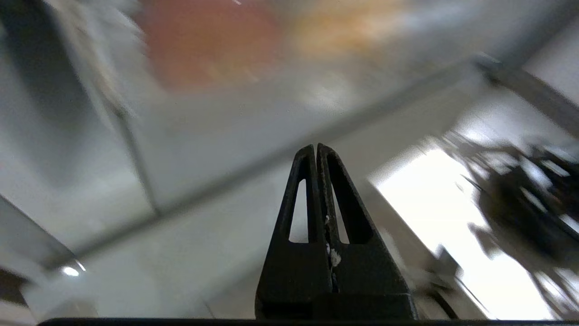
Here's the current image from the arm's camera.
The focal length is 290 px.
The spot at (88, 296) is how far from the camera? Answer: 18.2 centimetres
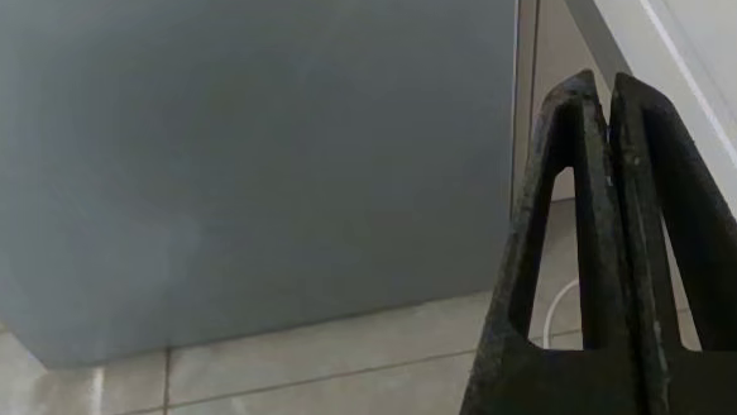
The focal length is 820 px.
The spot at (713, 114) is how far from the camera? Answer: 21.2 centimetres
